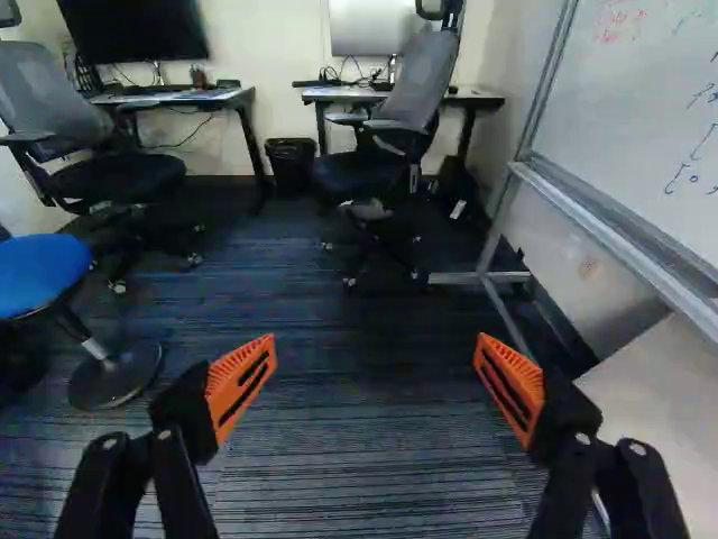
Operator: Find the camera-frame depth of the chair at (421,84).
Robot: 1.1 meters.
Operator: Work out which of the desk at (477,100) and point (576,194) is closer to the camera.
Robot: Point (576,194), I think.
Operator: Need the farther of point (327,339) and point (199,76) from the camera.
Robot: Point (199,76) is further.
